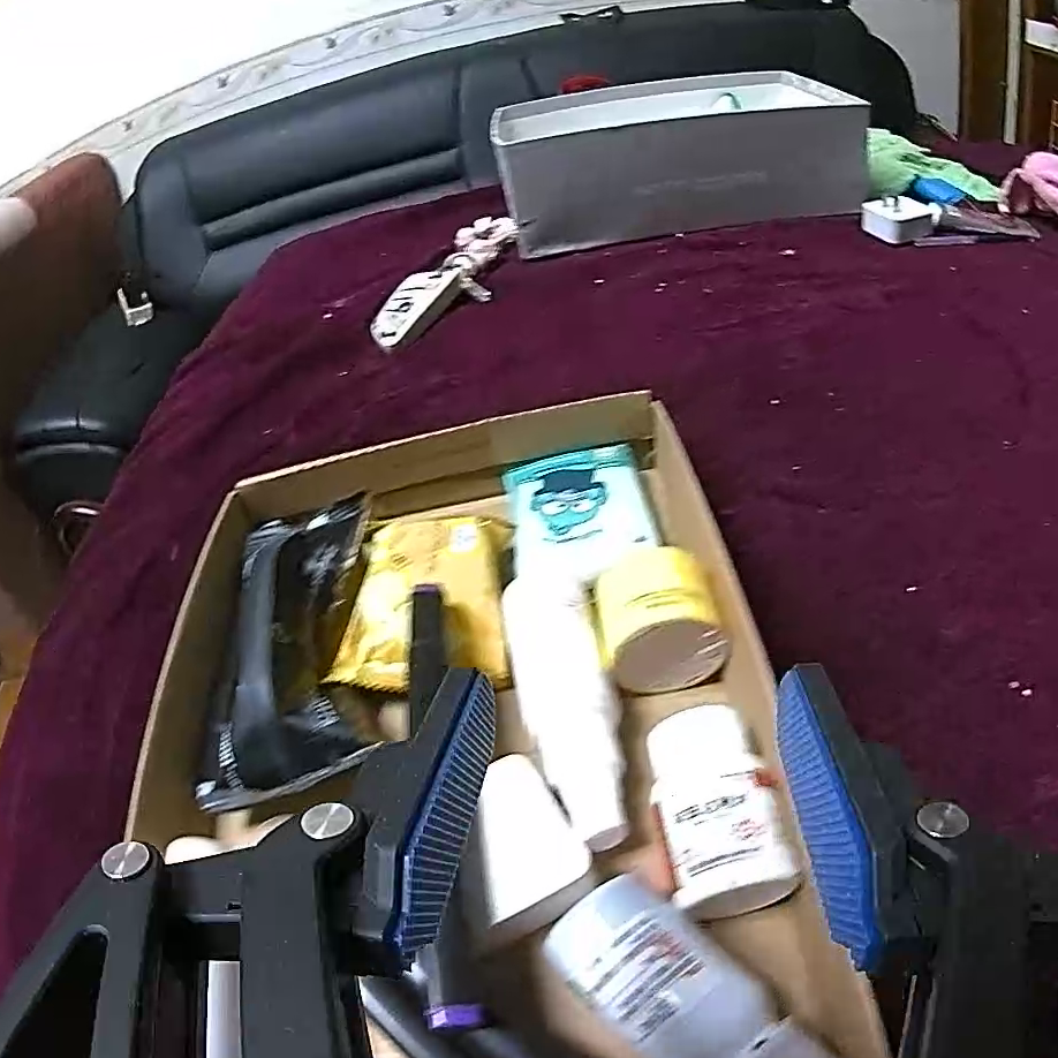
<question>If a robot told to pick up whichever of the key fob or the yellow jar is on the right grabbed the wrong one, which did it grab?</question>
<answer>the key fob</answer>
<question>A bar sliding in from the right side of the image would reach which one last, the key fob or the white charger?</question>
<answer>the key fob</answer>
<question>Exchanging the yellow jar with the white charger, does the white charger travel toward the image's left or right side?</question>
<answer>left</answer>
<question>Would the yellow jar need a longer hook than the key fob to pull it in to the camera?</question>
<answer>no</answer>
